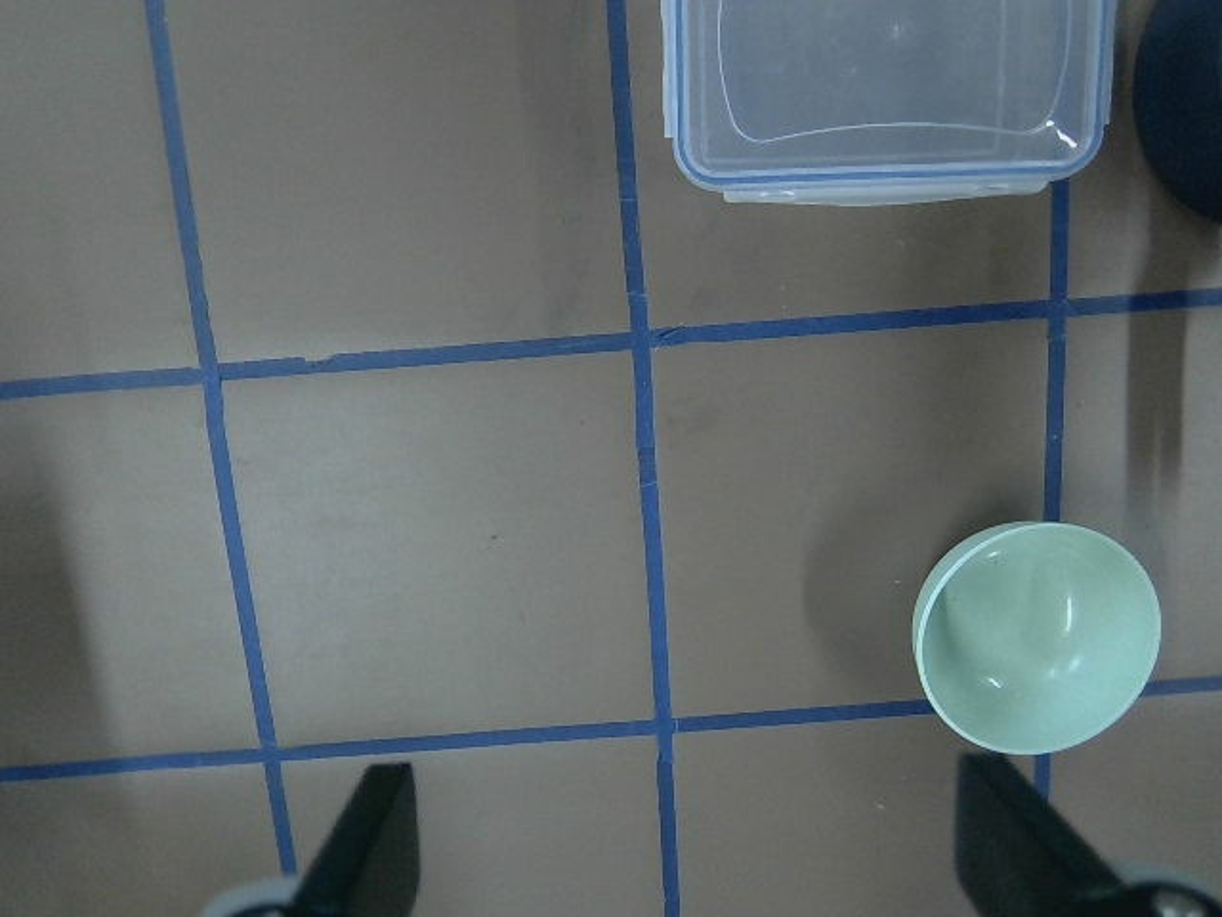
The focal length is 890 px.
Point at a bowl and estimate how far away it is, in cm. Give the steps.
Position in the image: (1037, 621)
Edges: (1036, 522), (1036, 753)
Size in pixels = 753 − 522 = 231 px
True size ≈ 13.0 cm
Depth = focal length × true size ÷ size in pixels = 890 × 13.0 ÷ 231 = 50.1 cm
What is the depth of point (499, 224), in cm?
49.1
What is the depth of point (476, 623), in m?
0.538
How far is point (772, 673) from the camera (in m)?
0.547
